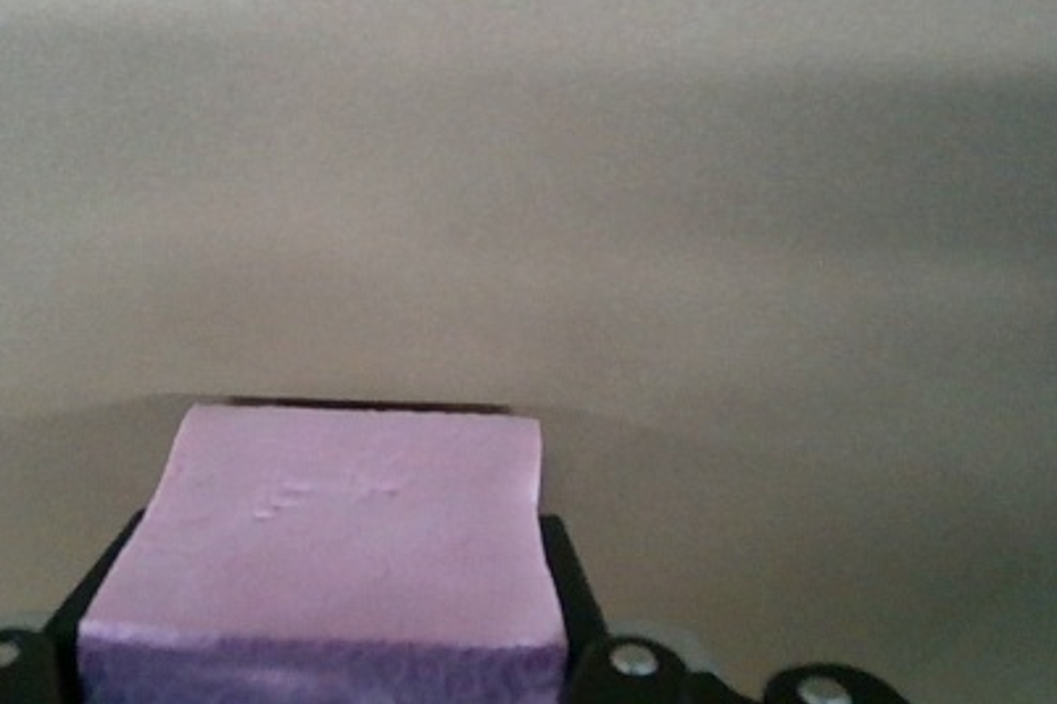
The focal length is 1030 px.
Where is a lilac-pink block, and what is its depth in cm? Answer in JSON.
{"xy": [325, 644], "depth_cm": 11.5}
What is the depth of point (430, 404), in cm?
18.0
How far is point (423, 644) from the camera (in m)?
0.115
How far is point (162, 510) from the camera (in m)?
0.140
